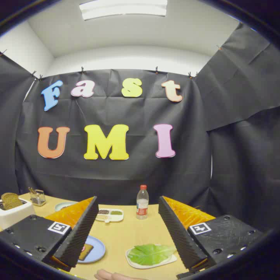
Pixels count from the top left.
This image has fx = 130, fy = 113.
1. How far from the camera would you say the surface at (x=106, y=116) is?
99cm
2. What's the range from the camera to the surface at (x=155, y=119)?
104cm
3. Range to the surface at (x=83, y=73)?
105cm
4. How far is the surface at (x=83, y=73) to the surface at (x=114, y=107)?
62cm
